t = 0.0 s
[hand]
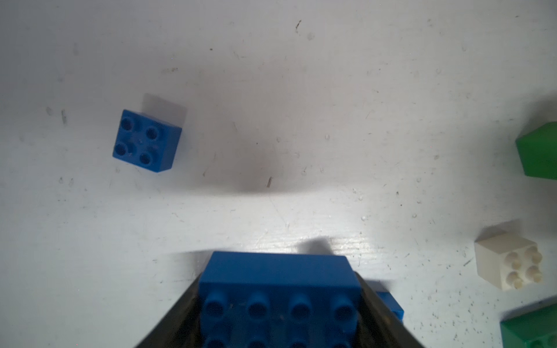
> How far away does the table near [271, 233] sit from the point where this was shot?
Around 161 millimeters
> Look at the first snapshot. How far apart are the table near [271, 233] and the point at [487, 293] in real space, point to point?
Around 204 millimeters
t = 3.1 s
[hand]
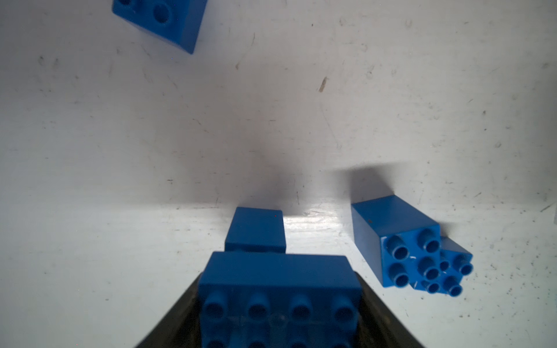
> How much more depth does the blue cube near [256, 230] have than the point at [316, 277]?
Around 29 millimeters
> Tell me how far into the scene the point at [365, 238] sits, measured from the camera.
Around 120 millimeters
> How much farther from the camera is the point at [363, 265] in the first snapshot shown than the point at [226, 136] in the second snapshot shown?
46 millimeters
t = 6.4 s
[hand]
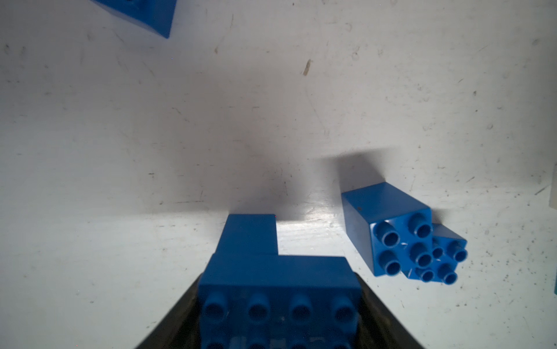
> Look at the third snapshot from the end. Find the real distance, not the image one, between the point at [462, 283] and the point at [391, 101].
Around 165 millimeters
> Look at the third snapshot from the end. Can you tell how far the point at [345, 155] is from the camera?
Around 154 millimeters
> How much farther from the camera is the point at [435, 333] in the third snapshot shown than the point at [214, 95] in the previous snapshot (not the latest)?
53 millimeters
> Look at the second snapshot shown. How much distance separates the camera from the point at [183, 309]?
Around 64 millimeters
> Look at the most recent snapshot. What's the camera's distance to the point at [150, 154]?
Around 118 millimeters
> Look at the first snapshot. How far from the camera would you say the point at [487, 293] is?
Around 176 millimeters
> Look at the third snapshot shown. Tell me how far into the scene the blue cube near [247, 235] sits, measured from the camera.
Around 107 millimeters
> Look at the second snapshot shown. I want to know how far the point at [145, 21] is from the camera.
Around 91 millimeters
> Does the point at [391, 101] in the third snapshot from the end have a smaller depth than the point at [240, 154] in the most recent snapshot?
No
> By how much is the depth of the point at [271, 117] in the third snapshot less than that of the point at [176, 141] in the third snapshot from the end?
30 millimeters
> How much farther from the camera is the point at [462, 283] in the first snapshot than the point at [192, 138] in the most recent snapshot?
57 millimeters
